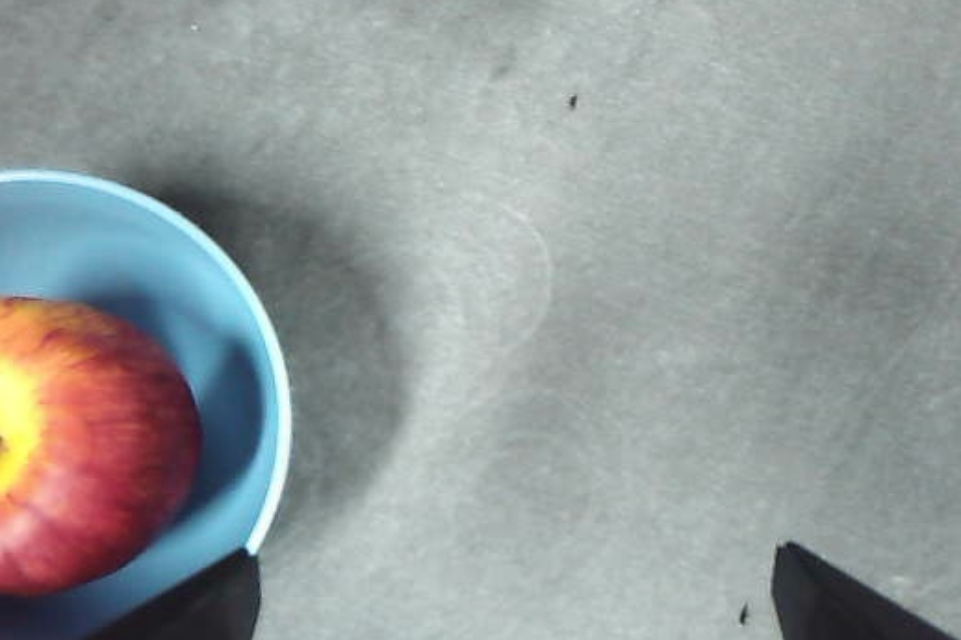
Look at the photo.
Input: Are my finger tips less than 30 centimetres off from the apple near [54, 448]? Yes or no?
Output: yes
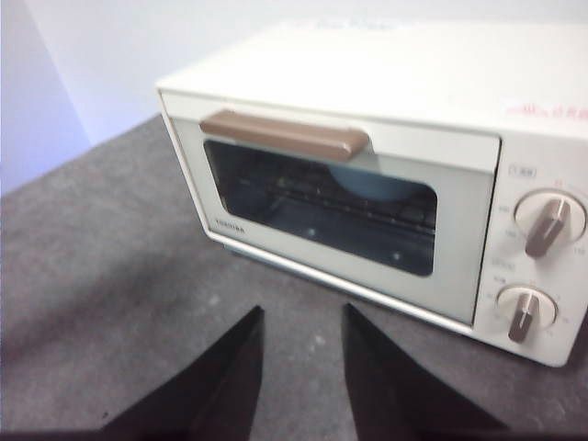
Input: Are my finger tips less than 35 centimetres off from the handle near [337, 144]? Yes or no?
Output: yes
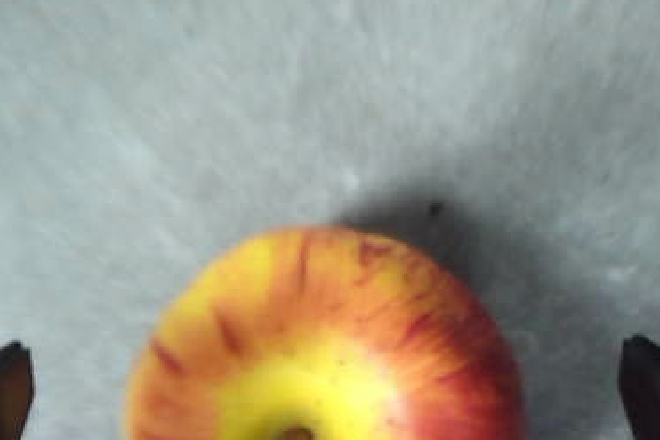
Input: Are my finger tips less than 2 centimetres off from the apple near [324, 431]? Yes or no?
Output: yes
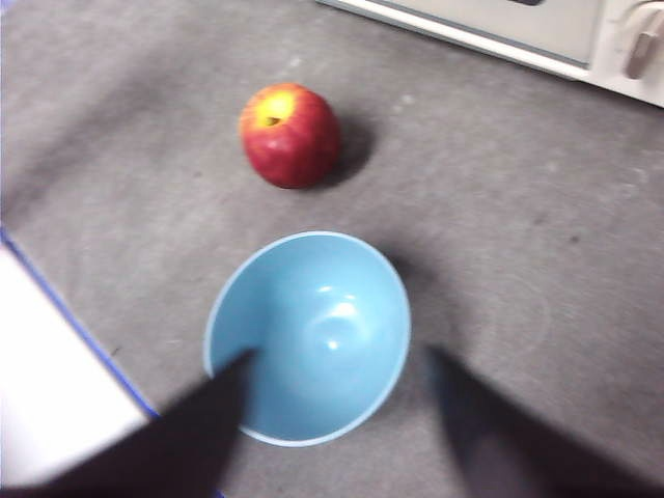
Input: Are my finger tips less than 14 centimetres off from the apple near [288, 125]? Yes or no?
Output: no
